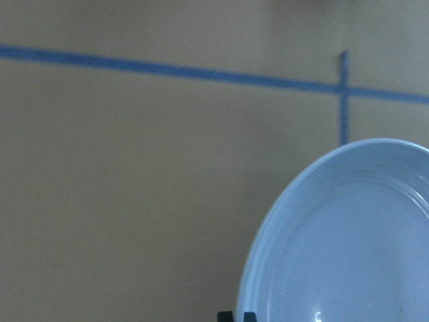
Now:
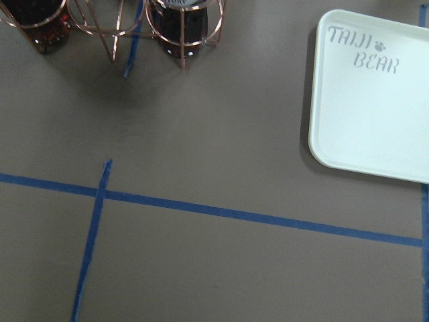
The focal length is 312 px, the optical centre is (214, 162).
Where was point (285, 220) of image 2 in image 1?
out of view
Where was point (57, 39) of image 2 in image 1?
out of view
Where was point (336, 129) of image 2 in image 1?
out of view
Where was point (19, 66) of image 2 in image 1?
out of view
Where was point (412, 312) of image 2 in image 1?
out of view
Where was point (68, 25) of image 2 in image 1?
out of view
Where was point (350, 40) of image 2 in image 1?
out of view
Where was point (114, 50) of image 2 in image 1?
out of view
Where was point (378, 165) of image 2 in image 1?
out of view
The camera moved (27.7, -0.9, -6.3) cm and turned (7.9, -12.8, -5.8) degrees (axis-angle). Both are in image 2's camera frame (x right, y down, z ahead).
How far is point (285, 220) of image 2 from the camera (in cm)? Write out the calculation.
Match in image 1: out of view, so can't triangulate
Depth ~ 37.7 cm
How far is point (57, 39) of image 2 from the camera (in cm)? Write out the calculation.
Match in image 1: out of view, so can't triangulate
Depth ~ 38.2 cm
